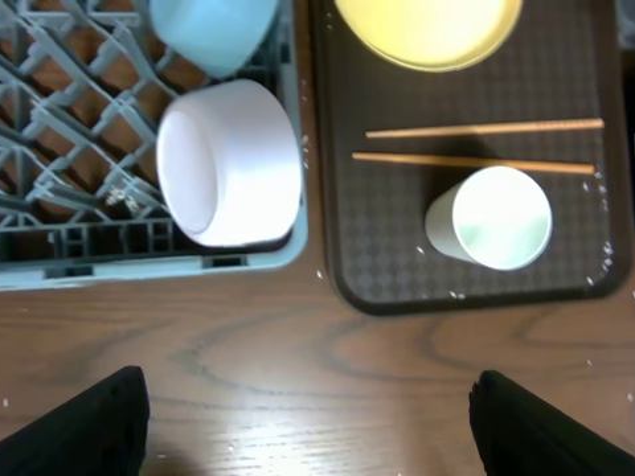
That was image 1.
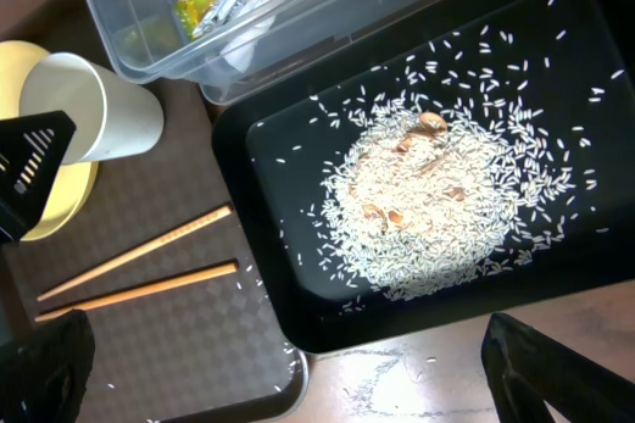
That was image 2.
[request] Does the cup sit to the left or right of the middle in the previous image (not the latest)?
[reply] right
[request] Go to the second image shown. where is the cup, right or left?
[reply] left
